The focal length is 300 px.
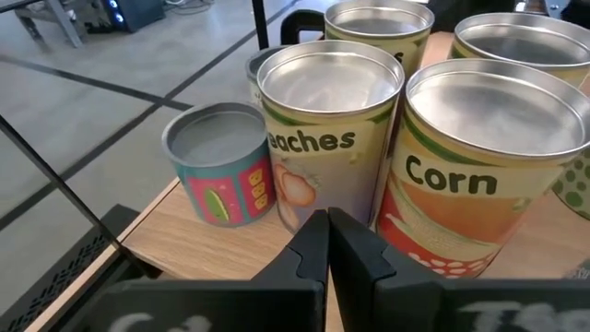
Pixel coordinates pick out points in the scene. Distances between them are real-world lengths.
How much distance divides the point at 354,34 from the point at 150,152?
1623 millimetres

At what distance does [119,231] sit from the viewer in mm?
569

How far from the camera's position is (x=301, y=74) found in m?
0.140

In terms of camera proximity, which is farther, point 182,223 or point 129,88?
point 129,88

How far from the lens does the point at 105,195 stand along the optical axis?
4.498ft

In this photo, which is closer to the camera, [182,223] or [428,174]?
[428,174]

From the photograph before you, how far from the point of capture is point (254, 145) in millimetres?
171

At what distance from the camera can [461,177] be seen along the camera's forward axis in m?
0.108

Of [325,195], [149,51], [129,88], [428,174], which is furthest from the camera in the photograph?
[149,51]

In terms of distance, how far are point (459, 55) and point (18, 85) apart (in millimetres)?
3001

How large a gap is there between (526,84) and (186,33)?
304.7 centimetres

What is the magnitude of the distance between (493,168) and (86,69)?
9.539 ft

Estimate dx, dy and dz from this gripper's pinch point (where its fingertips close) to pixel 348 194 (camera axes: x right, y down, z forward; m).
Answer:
(0.015, -0.007, 0.039)

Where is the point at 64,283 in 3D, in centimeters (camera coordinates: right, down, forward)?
(-39.7, 19.4, 50.1)

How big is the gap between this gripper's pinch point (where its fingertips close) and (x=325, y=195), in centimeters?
3.9

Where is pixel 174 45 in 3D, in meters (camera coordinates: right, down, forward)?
(-1.055, -1.058, 2.538)

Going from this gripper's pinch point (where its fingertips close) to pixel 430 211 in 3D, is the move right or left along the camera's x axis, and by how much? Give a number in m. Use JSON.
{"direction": "right", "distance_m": 0.047}

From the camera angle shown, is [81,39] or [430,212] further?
[81,39]

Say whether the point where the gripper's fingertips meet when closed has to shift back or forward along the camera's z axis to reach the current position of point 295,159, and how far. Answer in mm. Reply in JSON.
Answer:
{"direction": "forward", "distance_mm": 27}

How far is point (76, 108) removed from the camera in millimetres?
1931

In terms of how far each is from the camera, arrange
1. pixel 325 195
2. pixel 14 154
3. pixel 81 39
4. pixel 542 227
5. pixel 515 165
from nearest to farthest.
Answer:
pixel 515 165 → pixel 325 195 → pixel 542 227 → pixel 14 154 → pixel 81 39

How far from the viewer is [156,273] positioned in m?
0.220

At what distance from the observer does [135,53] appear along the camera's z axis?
2.480 meters

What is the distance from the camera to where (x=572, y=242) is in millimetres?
179

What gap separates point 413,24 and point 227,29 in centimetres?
289.5

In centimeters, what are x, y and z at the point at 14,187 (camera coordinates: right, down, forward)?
(-138.1, 9.0, 143.9)

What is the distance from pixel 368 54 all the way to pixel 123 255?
0.661ft
